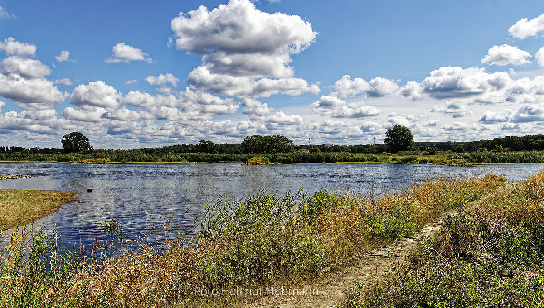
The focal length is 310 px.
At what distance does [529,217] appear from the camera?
6383 mm

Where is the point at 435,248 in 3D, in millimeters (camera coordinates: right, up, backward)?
(3447, -1988, -6508)

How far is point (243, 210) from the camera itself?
32.3 feet

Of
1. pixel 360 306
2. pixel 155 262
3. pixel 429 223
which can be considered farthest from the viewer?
pixel 429 223

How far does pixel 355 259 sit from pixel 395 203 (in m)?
4.25

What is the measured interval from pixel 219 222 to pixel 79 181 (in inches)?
1326

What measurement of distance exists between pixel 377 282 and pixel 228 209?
10795 mm

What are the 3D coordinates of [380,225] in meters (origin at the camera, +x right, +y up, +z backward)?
(3.10, -2.05, -8.84)

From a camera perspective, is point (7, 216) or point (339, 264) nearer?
point (339, 264)

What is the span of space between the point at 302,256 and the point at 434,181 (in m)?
14.8

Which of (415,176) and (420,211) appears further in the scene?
(415,176)

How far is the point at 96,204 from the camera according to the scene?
20.2 m

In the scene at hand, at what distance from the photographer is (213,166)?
74.9 meters

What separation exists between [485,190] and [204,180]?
2710 cm

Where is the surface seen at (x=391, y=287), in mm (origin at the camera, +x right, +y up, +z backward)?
(1906, -2131, -4938)

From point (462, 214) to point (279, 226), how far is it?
4.72 metres

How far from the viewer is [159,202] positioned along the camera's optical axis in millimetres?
20406

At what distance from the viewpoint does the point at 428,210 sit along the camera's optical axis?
12.4 m

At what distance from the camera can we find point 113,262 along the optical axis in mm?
7422

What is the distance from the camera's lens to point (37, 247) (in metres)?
4.95

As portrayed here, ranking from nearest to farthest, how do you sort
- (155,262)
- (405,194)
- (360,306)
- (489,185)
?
(360,306)
(155,262)
(405,194)
(489,185)

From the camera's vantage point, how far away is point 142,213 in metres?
16.6

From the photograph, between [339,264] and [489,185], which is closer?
[339,264]
